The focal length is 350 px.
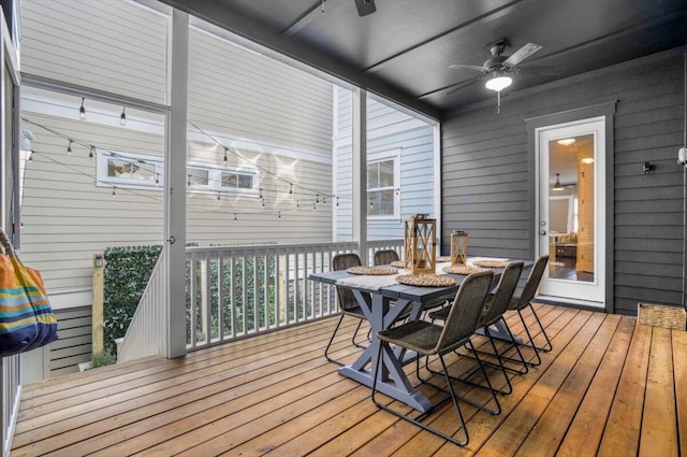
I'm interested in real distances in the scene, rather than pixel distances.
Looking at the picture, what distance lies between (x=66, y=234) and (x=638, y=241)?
605 cm

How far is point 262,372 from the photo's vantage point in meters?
2.64

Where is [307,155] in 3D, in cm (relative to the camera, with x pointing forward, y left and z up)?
(565, 58, 117)

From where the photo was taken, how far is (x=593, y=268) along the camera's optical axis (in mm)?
4508

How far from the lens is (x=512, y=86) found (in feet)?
15.9

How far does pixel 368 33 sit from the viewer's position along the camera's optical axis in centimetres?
349

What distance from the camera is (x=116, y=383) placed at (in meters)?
2.45

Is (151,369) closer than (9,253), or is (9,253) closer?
(9,253)

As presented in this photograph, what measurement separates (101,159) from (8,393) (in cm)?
244

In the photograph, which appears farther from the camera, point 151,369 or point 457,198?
point 457,198

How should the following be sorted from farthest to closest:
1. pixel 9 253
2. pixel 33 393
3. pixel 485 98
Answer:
pixel 485 98 > pixel 33 393 > pixel 9 253

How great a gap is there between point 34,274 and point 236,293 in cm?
230

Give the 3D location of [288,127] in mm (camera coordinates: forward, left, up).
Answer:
(5406, 850, 1551)

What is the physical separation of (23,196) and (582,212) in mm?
6003

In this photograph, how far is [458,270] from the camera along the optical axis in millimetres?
2793

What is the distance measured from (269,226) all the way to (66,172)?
7.47 feet

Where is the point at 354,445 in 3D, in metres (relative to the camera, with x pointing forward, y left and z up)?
(1.76, -0.06, -1.09)

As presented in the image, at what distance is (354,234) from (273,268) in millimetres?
1122

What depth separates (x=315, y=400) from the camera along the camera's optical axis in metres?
2.23

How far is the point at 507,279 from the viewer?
2334mm

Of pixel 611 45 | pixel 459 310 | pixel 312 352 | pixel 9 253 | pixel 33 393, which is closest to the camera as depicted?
pixel 9 253

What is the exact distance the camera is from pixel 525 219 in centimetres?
501

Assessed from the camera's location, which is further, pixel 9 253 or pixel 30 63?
pixel 30 63
